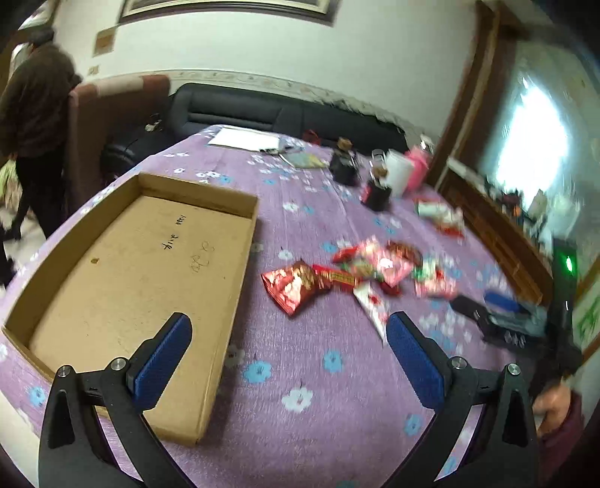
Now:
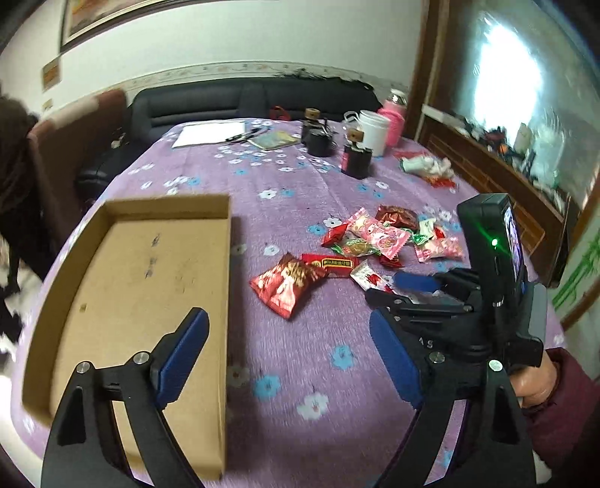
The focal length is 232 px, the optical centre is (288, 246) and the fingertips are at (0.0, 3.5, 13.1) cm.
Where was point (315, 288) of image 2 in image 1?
[319, 296]
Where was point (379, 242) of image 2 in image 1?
[384, 270]
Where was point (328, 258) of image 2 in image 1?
[336, 272]
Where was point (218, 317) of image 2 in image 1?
[225, 300]
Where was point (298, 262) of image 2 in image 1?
[309, 269]
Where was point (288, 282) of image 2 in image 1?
[297, 283]
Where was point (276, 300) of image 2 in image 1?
[283, 296]
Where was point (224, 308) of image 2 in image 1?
[235, 295]
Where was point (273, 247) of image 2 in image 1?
[287, 252]
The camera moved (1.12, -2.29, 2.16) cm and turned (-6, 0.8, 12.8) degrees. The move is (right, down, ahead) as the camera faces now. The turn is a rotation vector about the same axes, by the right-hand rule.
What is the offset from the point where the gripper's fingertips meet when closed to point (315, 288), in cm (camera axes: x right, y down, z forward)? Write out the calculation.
In image 1: (319, 296)
Lens distortion: small
Corrected for the turn = (319, 296) rotated by (6, -0.8, -12.8) degrees = (323, 264)
Parallax in y = 264 - 288 = -24 px
Pixels from centre = 264 - 246 = 18 px
Depth = (focal length * move down - pixels from centre * move ahead) / parallax = (232 * (-2.29) - 18 * 2.16) / (-24) = (-531.28 - 38.88) / (-24) = -570.16 / (-24) = 23.8 cm
Right of the camera = (x - centre x) * depth / focal length = (315 - 288) * 23.8 / 232 = 2.8 cm
Down from the camera = (y - centre y) * depth / focal length = (288 - 246) * 23.8 / 232 = 4.3 cm
Offset = (right, down, depth) - fingertips = (2.8, 4.3, 23.8) - (0.0, 3.5, 13.1) = (2.8, 0.8, 10.7) cm
Between the fingers? no
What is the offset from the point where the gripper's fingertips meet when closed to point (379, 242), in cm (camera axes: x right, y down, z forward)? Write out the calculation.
In image 1: (384, 270)
Lens distortion: small
Corrected for the turn = (384, 270) rotated by (6, -0.8, -12.8) degrees = (380, 224)
Parallax in y = 224 - 242 = -18 px
Pixels from centre = 224 - 246 = -22 px
Depth = (focal length * move down - pixels from centre * move ahead) / parallax = (232 * (-2.29) - (-22) * 2.16) / (-18) = (-531.28 - (-47.52)) / (-18) = -483.76 / (-18) = 26.9 cm
Right of the camera ~ 11.1 cm
Down from the camera ~ -0.5 cm
Offset = (right, down, depth) - fingertips = (11.1, -0.5, 26.9) - (0.0, 3.5, 13.1) = (11.1, -4.0, 13.8) cm
Between the fingers? no
